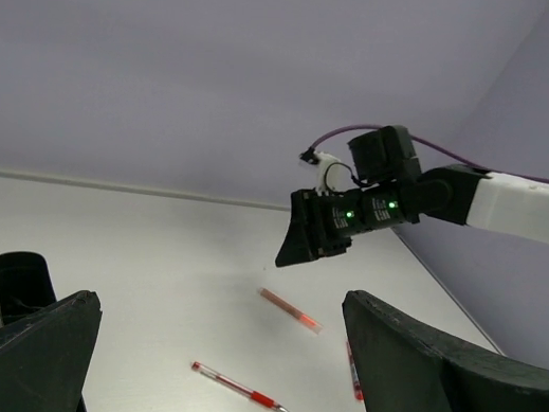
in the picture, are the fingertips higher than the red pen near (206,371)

yes

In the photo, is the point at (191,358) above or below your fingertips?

below

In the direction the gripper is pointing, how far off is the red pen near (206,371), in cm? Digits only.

13.5

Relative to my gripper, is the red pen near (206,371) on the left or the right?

left

